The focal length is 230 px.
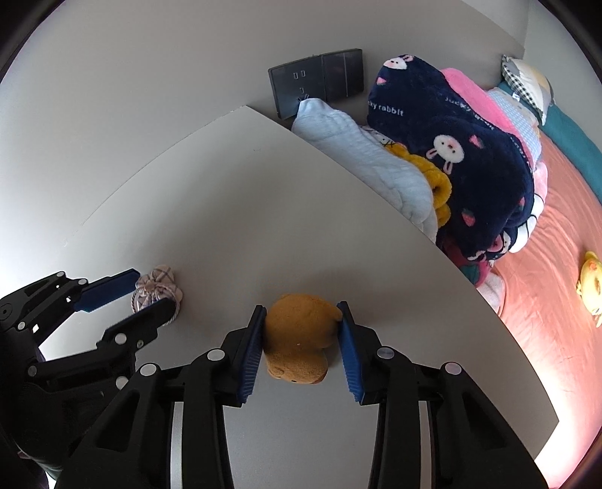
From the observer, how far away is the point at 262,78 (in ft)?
0.761

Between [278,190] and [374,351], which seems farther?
[278,190]

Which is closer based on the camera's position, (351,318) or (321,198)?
(351,318)

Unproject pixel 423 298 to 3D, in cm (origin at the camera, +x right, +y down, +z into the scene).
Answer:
(7.4, 2.8, 12.3)

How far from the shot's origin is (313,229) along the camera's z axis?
5.99 inches

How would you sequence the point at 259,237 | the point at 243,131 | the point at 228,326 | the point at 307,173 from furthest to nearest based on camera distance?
the point at 243,131, the point at 307,173, the point at 259,237, the point at 228,326

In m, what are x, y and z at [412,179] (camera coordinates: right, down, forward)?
(0.106, -0.070, 0.195)

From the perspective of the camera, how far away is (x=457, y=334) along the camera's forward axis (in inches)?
4.31

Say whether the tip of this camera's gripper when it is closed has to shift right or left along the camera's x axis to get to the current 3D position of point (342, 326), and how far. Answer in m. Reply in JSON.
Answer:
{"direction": "right", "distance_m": 0.018}

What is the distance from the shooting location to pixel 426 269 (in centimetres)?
13.0

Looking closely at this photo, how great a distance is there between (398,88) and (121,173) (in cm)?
38.4

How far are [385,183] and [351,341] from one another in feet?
0.543

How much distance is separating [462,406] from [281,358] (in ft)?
0.252

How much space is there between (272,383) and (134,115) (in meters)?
0.287

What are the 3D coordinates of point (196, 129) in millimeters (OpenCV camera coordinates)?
(-128, -152, 236)

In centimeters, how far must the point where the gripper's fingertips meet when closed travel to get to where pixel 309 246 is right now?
4.4

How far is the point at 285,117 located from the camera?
295 mm

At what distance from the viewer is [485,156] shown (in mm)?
196

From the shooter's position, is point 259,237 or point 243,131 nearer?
point 259,237

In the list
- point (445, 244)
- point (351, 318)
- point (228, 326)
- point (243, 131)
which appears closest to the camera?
point (351, 318)

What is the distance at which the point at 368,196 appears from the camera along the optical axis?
0.523 feet

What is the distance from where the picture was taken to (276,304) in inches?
4.25

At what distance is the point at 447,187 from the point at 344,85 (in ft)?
0.759

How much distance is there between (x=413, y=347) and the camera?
0.112m

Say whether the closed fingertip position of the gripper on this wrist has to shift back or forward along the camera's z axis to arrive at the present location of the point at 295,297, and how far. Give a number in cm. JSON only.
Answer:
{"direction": "back", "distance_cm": 2.2}

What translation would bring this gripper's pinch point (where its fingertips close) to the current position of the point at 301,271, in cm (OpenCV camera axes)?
(0.0, -2.6, 1.1)

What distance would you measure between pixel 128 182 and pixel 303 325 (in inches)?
10.55
